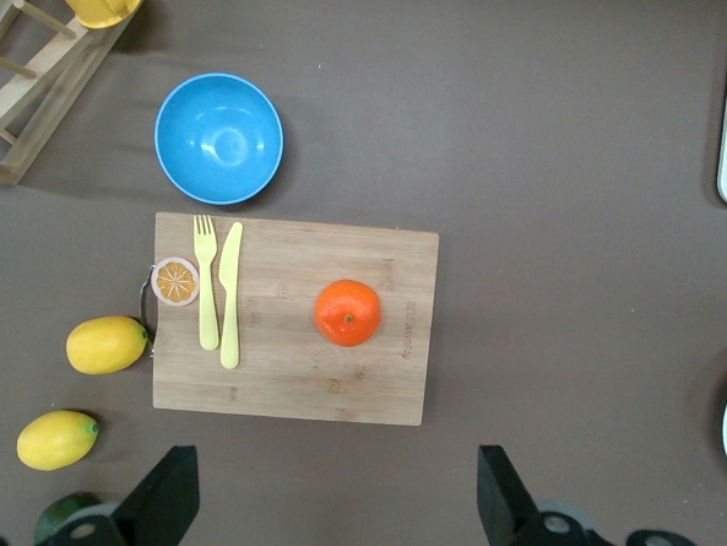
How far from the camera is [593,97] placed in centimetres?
55.0

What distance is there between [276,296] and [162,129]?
21.7cm

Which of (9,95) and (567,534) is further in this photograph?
(9,95)

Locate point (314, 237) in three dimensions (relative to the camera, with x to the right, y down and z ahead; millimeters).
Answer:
(-57, -41, 552)

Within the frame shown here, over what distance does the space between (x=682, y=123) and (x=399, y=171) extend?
0.341m

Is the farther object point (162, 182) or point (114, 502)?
point (114, 502)

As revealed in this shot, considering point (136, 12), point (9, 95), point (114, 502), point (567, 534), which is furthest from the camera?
point (114, 502)

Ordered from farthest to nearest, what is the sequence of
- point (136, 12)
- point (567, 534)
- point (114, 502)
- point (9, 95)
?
point (114, 502) > point (136, 12) > point (9, 95) > point (567, 534)

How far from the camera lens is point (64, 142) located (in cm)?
55.0

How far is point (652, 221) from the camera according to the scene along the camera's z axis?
56.7 cm

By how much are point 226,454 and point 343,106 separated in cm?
44.8

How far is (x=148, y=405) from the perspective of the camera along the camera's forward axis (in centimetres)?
58.6

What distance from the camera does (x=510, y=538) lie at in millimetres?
111

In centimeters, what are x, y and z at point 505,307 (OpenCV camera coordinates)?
(17.3, 4.2, 57.7)

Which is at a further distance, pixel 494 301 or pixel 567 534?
pixel 494 301

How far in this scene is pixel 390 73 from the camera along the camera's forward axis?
54.5 centimetres

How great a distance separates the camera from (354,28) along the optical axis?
0.539 meters

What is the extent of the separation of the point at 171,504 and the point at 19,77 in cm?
52.0

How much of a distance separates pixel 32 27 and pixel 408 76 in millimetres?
428

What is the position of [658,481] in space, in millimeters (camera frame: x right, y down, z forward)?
(384, 271, 605)

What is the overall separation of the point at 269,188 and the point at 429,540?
491 mm

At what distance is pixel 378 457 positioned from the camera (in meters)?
0.597

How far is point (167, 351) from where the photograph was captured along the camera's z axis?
22.32 inches
